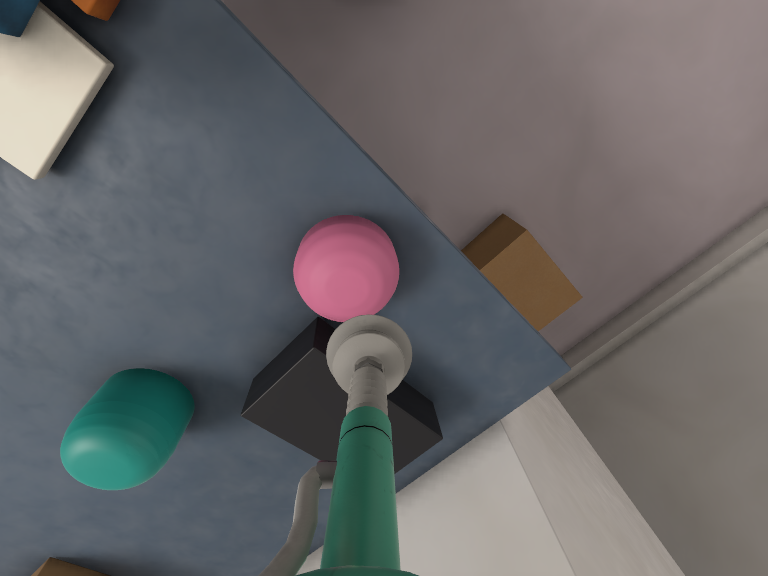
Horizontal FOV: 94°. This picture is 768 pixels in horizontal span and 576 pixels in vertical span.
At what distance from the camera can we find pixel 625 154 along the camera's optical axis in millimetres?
1114

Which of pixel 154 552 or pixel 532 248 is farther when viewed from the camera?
pixel 532 248

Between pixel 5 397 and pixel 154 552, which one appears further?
pixel 154 552

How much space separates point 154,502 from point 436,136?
1.04 m

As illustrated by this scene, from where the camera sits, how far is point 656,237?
125.4cm

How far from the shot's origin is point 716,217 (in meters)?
1.24

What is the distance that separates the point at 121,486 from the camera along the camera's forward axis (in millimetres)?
366

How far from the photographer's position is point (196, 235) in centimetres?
35.0

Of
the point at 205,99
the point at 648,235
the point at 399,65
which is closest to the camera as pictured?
the point at 205,99

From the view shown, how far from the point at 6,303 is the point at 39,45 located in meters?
0.26

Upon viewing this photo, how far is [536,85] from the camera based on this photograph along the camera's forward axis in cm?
100.5

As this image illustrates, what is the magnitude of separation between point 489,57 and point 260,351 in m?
0.98

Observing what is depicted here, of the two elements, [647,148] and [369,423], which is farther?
[647,148]

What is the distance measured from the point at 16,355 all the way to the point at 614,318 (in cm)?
163.5

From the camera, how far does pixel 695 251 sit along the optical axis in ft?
4.24

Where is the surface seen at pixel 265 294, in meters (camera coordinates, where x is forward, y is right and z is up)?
(0.385, -0.128, -0.007)

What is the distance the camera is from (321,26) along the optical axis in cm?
90.1

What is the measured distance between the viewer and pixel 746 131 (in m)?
1.11

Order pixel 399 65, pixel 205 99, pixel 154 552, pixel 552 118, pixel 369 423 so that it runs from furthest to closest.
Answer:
pixel 552 118 → pixel 399 65 → pixel 154 552 → pixel 205 99 → pixel 369 423

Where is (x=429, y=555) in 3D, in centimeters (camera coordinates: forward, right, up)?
(45.4, 5.8, -34.0)

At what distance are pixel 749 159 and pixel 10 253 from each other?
1.78 metres

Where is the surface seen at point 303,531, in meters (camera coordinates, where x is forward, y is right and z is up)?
(0.086, -0.019, -0.059)

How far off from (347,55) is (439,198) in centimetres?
46.4
